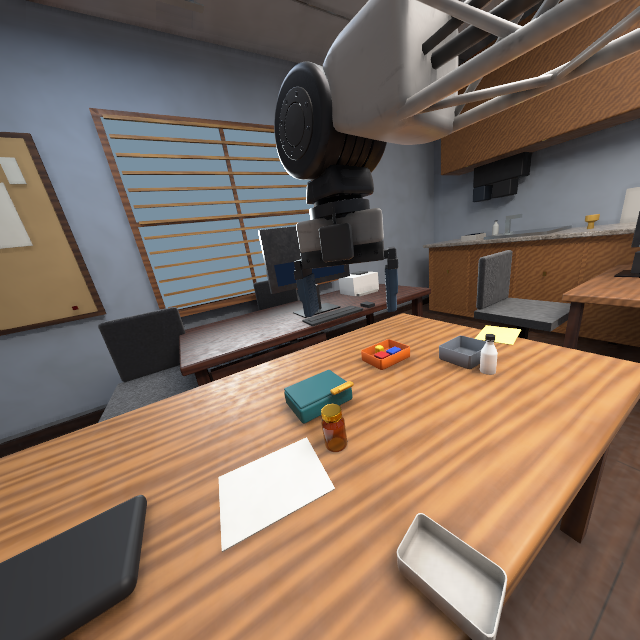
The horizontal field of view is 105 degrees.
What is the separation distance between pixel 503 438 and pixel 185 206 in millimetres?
2646

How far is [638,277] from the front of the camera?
157.3 centimetres

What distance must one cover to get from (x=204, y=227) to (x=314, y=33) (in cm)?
198.4

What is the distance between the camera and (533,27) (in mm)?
111

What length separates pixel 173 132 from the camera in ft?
6.71

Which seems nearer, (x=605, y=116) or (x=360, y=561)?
(x=360, y=561)

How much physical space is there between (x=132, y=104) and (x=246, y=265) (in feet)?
4.88

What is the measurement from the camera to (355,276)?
2.09 metres

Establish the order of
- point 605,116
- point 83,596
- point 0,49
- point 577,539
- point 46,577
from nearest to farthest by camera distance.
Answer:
point 83,596 < point 46,577 < point 577,539 < point 0,49 < point 605,116

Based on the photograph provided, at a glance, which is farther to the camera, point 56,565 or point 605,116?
point 605,116

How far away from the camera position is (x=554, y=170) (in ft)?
8.56

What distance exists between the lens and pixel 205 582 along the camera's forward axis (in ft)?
1.25

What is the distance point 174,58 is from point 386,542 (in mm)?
3271

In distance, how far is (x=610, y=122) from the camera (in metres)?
2.07

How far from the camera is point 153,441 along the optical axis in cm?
70.7

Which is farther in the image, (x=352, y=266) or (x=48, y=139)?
(x=352, y=266)

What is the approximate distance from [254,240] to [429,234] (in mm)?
2904

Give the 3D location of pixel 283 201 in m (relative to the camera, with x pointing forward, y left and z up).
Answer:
(2.610, 0.394, 1.278)

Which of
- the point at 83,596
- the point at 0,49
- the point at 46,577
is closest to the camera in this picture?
the point at 83,596

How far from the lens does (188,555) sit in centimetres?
41.8

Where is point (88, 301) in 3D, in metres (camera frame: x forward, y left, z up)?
(1.971, 1.885, 0.151)

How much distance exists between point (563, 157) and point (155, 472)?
4.09 m

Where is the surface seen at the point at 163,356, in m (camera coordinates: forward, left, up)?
(1.674, 1.082, -0.252)
